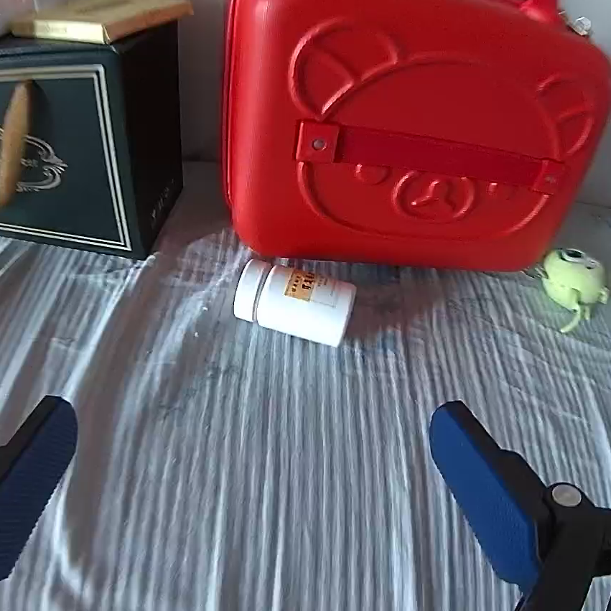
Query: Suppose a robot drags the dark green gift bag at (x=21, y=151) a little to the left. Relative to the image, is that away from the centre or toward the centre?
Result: away from the centre
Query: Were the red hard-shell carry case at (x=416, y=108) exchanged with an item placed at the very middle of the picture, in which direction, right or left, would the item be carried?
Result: right
